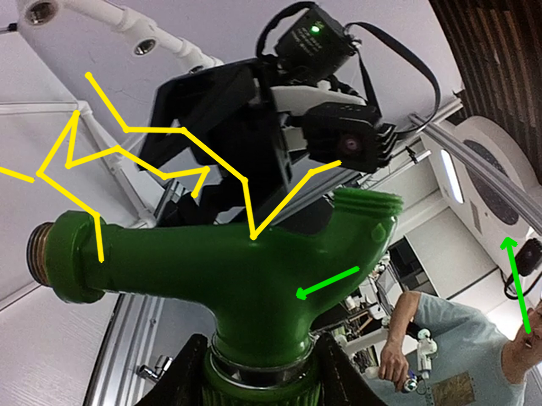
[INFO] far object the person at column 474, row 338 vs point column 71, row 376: the person at column 474, row 338
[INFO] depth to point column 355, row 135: 0.155 metres
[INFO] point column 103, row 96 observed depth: 0.710 metres
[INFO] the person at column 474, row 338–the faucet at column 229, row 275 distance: 0.992 metres
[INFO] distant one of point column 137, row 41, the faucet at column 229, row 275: point column 137, row 41
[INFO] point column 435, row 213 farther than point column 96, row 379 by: 4.196 metres
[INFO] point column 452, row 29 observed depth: 1.885 metres
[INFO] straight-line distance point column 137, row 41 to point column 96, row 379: 0.506 metres
